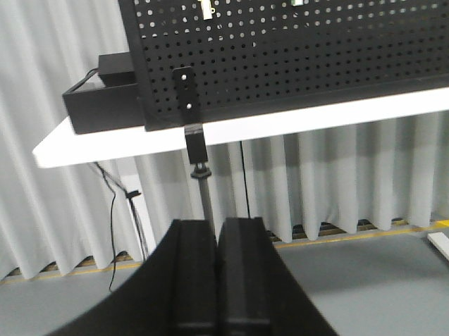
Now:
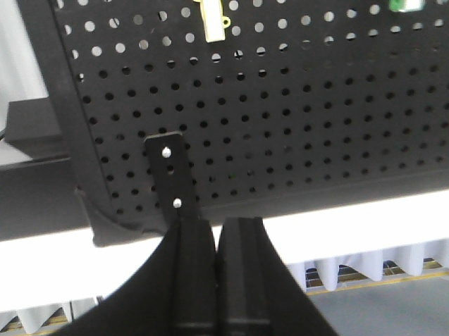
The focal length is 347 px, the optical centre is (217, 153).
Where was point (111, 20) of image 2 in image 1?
[160, 9]
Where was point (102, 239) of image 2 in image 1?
[149, 127]
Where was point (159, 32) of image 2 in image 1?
[181, 15]
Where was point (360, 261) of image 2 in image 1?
[338, 217]
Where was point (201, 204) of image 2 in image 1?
[201, 108]
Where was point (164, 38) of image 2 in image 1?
[184, 18]
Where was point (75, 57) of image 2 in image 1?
[142, 27]
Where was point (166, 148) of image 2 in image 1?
[184, 75]
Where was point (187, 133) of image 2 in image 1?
[194, 67]
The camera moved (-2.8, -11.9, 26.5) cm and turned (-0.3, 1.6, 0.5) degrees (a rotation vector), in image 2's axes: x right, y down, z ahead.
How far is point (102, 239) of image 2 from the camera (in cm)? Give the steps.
Same point in image 1: (149, 127)
Lens distortion: small
Corrected for the turn = (149, 127) rotated by (0.3, -1.6, -0.5) degrees = (139, 126)
Disparity in y = 126 - 239 = -113 px
Pixels from centre = 126 - 153 = -27 px
Depth = (focal length * move down - pixels from centre * move ahead) / disparity = (347 * (-11.9) - (-27) * 26.5) / (-113) = (-4129.3 - (-715.5)) / (-113) = -3413.8 / (-113) = 30.2 cm
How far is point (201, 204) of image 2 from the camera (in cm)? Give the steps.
Same point in image 1: (201, 108)
Lens distortion: small
Corrected for the turn = (201, 108) rotated by (0.3, -1.6, -0.5) degrees = (191, 106)
Disparity in y = 106 - 204 = -98 px
Pixels from centre = 106 - 153 = -47 px
Depth = (focal length * move down - pixels from centre * move ahead) / disparity = (347 * (-11.9) - (-47) * 26.5) / (-98) = (-4129.3 - (-1245.5)) / (-98) = -2883.8 / (-98) = 29.4 cm
